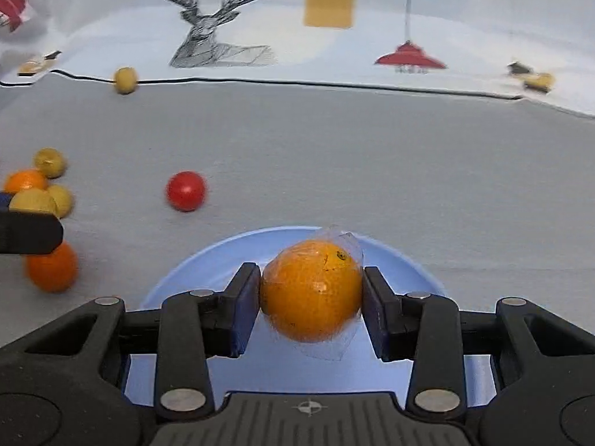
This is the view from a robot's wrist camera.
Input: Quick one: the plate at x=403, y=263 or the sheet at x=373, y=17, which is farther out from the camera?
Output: It's the sheet.
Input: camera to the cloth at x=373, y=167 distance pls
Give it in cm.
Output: It's 35.8 centimeters away.
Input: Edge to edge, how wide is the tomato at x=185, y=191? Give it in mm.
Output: roughly 33 millimeters
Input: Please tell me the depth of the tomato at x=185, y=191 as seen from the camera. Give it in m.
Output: Roughly 0.317 meters.
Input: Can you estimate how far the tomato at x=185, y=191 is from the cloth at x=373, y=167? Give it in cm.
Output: That's roughly 15.3 centimeters.
